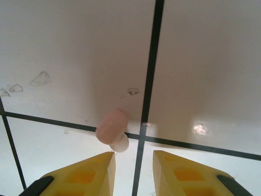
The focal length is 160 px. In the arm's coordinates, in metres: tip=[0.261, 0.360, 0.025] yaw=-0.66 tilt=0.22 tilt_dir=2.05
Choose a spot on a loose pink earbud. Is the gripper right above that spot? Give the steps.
Loose pink earbud: at (112, 127)
Going straight down, the gripper lands at: (137, 146)
Error right in the picture: about -0.014 m
Error up in the picture: about 0.016 m
Picture right, in the arm's axes = (cos(yaw), sin(yaw)) = (cos(-0.66), sin(-0.66)) = (0.790, -0.613)
Picture up, in the arm's axes = (-sin(yaw), cos(yaw)) = (0.613, 0.790)
Move = error right * picture right + error up * picture up = -0.014 * (0.790, -0.613) + 0.016 * (0.613, 0.790) = (-0.001, 0.021) m
Target = tip + move = (0.261, 0.360) + (-0.001, 0.021) = (0.260, 0.381) m
Length of the move = sqrt((-0.001)^2 + 0.021^2) = 0.021 m
Lined up (within 0.02 m)? 0.021 >= 0.02, so no
